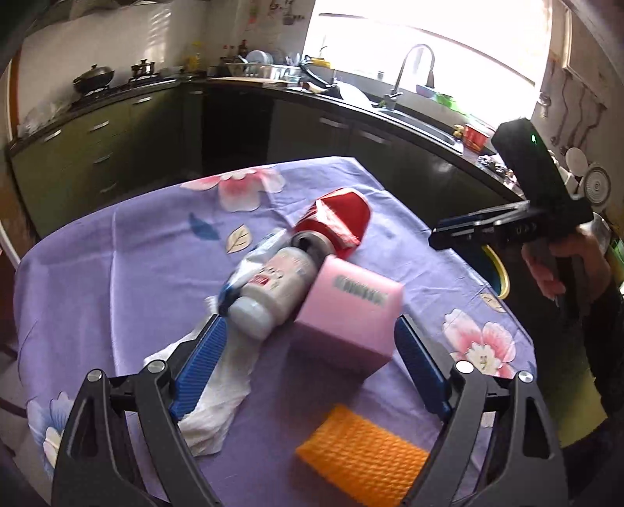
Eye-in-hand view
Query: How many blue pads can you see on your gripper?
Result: Two
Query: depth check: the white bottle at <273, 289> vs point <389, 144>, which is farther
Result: Point <389, 144> is more distant.
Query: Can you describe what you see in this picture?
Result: A gripper is open over a table with a purple flowered cloth in a kitchen, where a pink box, a white bottle, a crushed red can, a crumpled tissue and an orange textured item are lying, while a hand holds a black device on the right.
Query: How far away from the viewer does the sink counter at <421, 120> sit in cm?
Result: I'd say 105.7 centimetres.
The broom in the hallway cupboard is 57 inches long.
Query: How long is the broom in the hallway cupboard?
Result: The broom in the hallway cupboard is 57 inches long.
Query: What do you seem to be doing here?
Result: Picking up items from a table
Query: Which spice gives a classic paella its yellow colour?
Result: Saffron
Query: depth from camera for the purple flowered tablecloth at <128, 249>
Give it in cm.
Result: I'd say 23.3 centimetres.
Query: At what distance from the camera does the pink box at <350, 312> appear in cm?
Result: 17.7 centimetres.
